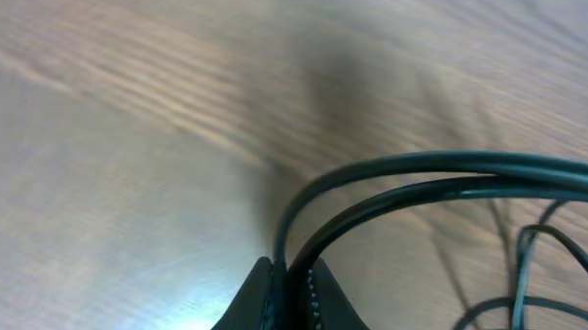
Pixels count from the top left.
the camera and point (528,53) less than 20 cm apart? nope
How far does the camera sit from point (99,96)? In cm, please. 23.9 cm
Compute the depth of point (406,323) in camera coordinates. In cm, please. 22.1 cm
Point (192,98) — depth? In cm, please. 24.5 cm
Tell me the distance between point (336,172) and point (115,20). In cm, please. 21.7 cm
